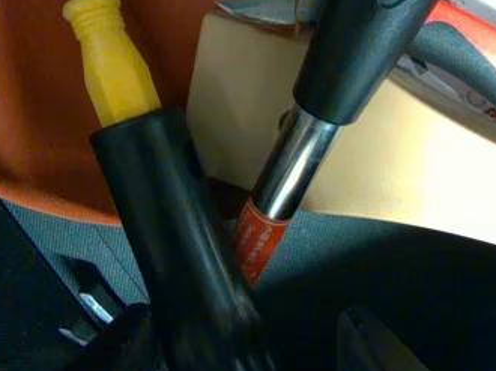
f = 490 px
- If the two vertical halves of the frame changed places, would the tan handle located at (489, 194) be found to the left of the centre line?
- Yes.
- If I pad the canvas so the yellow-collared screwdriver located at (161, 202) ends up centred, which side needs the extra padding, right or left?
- Left.
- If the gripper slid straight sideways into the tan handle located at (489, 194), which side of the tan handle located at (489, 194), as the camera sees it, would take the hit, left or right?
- Left.
